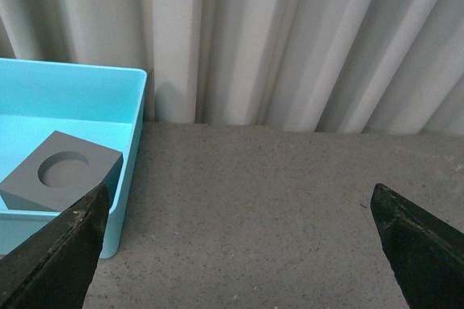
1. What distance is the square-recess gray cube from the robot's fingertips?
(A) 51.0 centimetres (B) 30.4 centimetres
(B)
